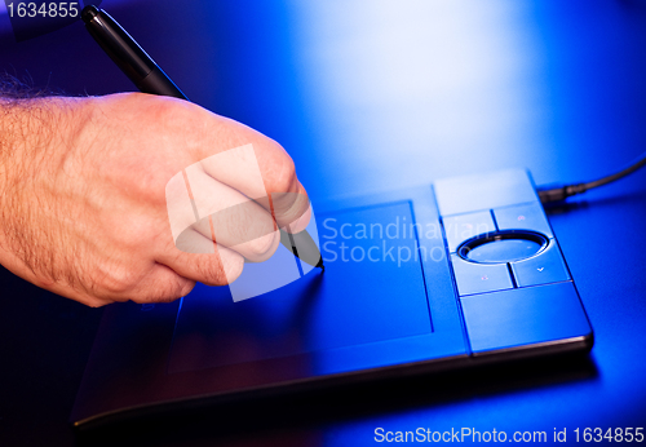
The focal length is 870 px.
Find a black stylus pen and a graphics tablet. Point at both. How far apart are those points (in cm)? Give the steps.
Black stylus pen: at (164, 85), depth ≈ 35.8 cm
Graphics tablet: at (358, 305), depth ≈ 34.5 cm
Gap in the image plane ≈ 12.0 cm
Depth gap = 35.8 − 34.5 = 1.3 cm
Distance = √(gap in the image plane² + depth gap²) = √(12.0² + 1.3²) = 12.1 cm
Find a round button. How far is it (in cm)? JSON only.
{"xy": [503, 247], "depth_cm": 37.0}
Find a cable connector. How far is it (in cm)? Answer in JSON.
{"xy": [560, 191], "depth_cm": 41.6}
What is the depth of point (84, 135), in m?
0.349
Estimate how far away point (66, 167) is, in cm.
34.9
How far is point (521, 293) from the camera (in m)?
0.329
